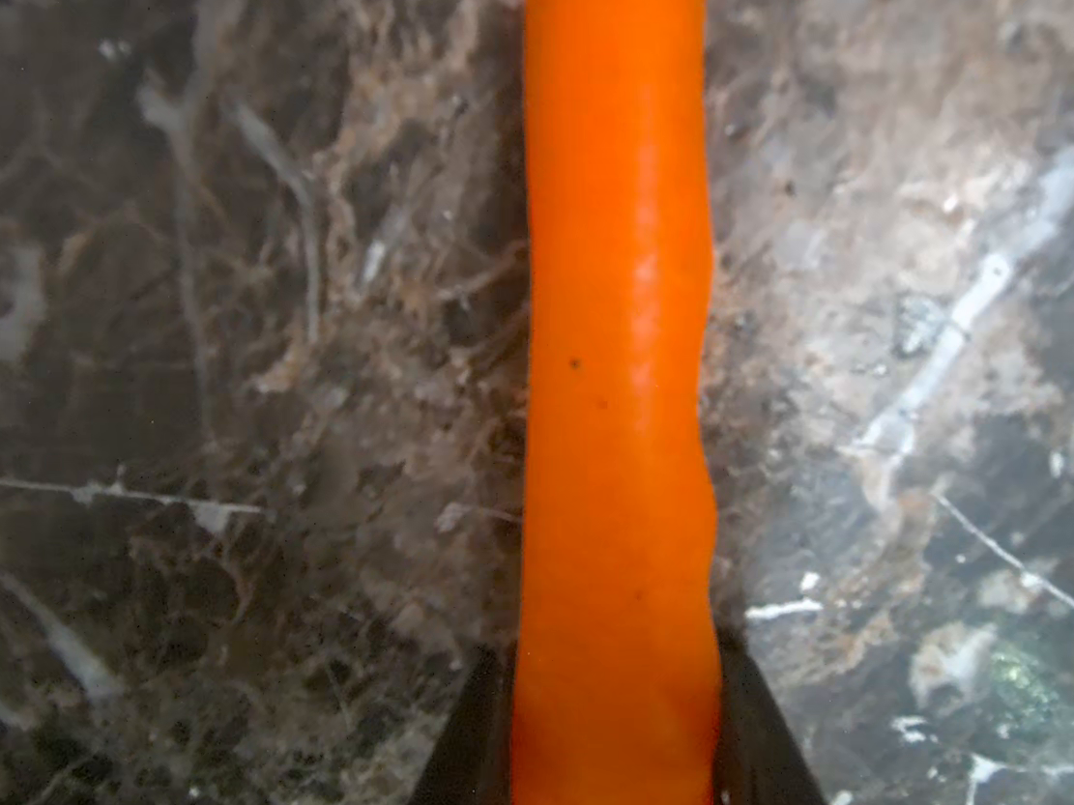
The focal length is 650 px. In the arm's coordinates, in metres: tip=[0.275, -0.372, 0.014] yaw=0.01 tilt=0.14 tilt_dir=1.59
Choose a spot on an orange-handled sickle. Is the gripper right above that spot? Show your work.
Orange-handled sickle: pixel (615, 724)
Spot straight below the gripper: (611, 689)
Error right in the image ~ 0.000 m
Error up in the image ~ 0.014 m, ignoring height (the point only appears below the landing spot because of the viewpoint)
Image right, in the arm's axes = (cos(yaw), sin(yaw)) = (cos(0.01), sin(0.01)) = (1.000, 0.010)
Image up, in the arm's axes = (-sin(yaw), cos(yaw)) = (-0.010, 1.000)
Move = error right * image right + error up * image up = 0.000 * (1.000, 0.010) + 0.014 * (-0.010, 1.000) = (0.000, 0.014) m
Target = tip + move = (0.275, -0.372) + (0.000, 0.014) = (0.275, -0.358) m
Length of the move = sqrt(0.000**2 + 0.014**2) = 0.014 m
Lined up (within 0.02 m)? 0.014 < 0.02, so yes
